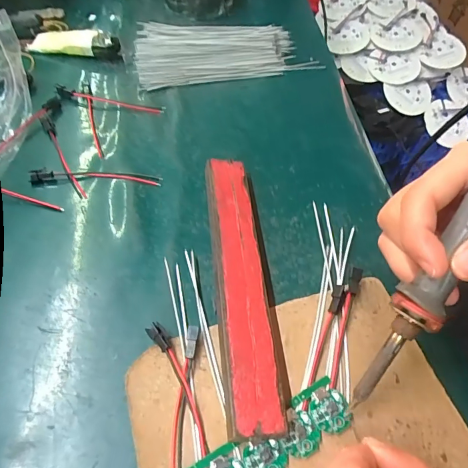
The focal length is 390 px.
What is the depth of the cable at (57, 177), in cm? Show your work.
Edges: (29, 178), (161, 178)
True size ≈ 10.5 cm
Size in pixels = 161 - 29 = 132 px
Depth = focal length · true size / size in pixels = 390 · 10.5 / 132 = 31.0 cm
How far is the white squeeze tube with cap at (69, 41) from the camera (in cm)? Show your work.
Edges: (34, 39), (112, 44)
True size ≈ 8.1 cm
Size in pixels = √((112 - 34)² + (44 - 39)²) = 78 px
Depth = focal length · true size / size in pixels = 390 · 8.1 / 78 = 40.5 cm
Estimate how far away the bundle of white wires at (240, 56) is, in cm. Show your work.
Edges: (140, 87), (324, 65)
True size ≈ 19.8 cm
Size in pixels = √((324 - 140)² + (87 - 65)²) = 185 px
Depth = focal length · true size / size in pixels = 390 · 19.8 / 185 = 41.7 cm
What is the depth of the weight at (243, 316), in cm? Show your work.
Edges: (236, 161), (261, 437)
True size ≈ 18.1 cm
Size in pixels = √((261 - 236)² + (437 - 161)²) = 277 px
Depth = focal length · true size / size in pixels = 390 · 18.1 / 277 = 25.5 cm
